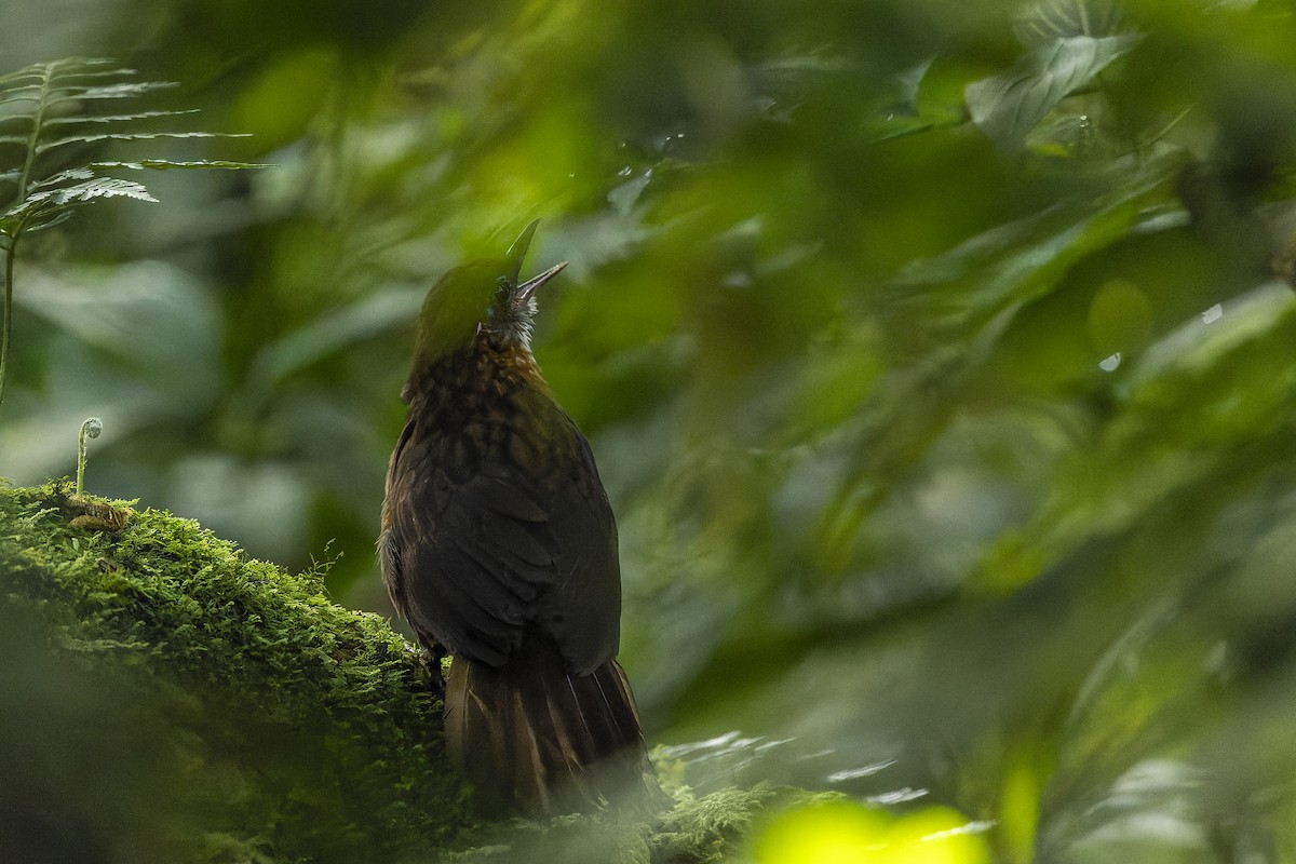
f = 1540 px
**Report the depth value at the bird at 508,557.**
approx. 45.9 cm

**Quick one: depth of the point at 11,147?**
approx. 47.3 cm

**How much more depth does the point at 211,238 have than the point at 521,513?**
approx. 12.6 cm

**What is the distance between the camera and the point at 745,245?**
approx. 54.8 cm

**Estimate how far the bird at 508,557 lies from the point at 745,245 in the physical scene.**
approx. 15.6 cm

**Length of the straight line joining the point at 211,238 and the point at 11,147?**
approx. 13.0 cm

